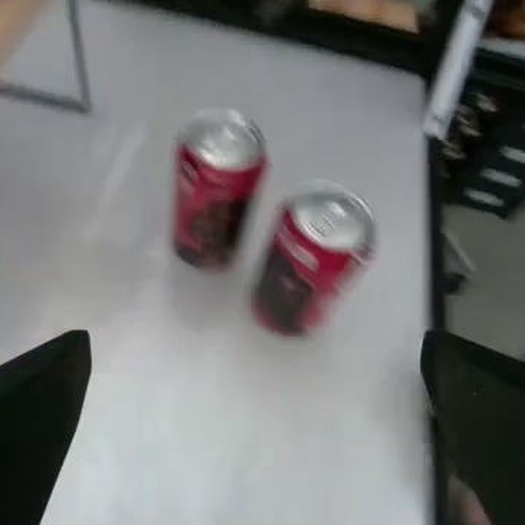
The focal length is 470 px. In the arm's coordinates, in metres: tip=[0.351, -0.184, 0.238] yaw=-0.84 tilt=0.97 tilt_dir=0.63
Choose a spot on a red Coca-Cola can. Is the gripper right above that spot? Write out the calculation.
Red Coca-Cola can: pixel (323, 242)
Going straight down, the gripper lands at: (175, 507)
Offset right in the picture ≈ 0.075 m
Offset up in the picture ≈ 0.127 m
Picture right, in the arm's axes = (cos(yaw), sin(yaw)) = (cos(-0.84), sin(-0.84)) = (0.667, -0.745)
Picture up, in the arm's axes = (-sin(yaw), cos(yaw)) = (0.745, 0.667)
Move = offset right × picture right + offset up × picture up = 0.075 × (0.667, -0.745) + 0.127 × (0.745, 0.667) = (0.145, 0.029) m
Target = tip + move = (0.351, -0.184) + (0.145, 0.029) = (0.496, -0.155) m
Length of the move = √(0.145² + 0.029²) = 0.148 m
Lined up (within 0.02 m)? 0.148 ≥ 0.02, so no
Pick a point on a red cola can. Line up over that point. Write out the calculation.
Red cola can: pixel (222, 145)
Going straight down, the gripper lands at: (175, 507)
Offset right in the picture ≈ 0.013 m
Offset up in the picture ≈ 0.198 m
Picture right, in the arm's axes = (cos(yaw), sin(yaw)) = (cos(-0.84), sin(-0.84)) = (0.667, -0.745)
Picture up, in the arm's axes = (-sin(yaw), cos(yaw)) = (0.745, 0.667)
Move = offset right × picture right + offset up × picture up = 0.013 × (0.667, -0.745) + 0.198 × (0.745, 0.667) = (0.156, 0.122) m
Target = tip + move = (0.351, -0.184) + (0.156, 0.122) = (0.507, -0.062) m
Length of the move = √(0.156² + 0.122²) = 0.198 m
Lined up to begin with (within 0.02 m)? 0.198 ≥ 0.02, so no
